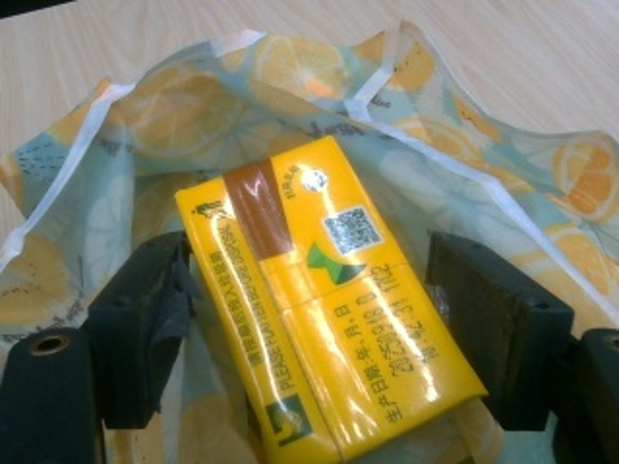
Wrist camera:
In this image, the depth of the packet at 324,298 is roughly 92 millimeters.
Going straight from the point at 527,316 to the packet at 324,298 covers 38 millimeters.
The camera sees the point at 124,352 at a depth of 63 millimeters.
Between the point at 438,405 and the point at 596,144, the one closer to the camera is the point at 438,405.
